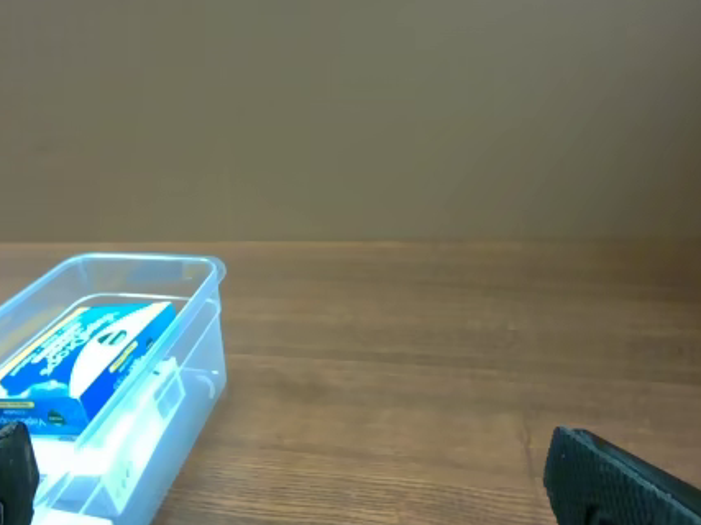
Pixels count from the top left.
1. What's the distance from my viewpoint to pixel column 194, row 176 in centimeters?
Approximately 60.6 cm
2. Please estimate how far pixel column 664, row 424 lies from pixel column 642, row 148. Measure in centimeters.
Approximately 30.3 cm
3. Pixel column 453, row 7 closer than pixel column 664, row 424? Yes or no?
No
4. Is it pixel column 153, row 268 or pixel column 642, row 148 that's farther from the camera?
Pixel column 642, row 148
